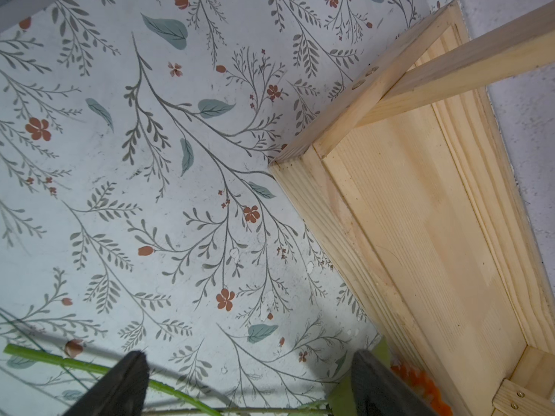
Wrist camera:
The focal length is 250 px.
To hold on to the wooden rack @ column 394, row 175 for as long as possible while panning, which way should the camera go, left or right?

right

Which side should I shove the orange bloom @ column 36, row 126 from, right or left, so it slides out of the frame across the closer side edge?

right

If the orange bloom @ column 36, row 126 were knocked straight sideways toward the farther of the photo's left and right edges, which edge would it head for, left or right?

right

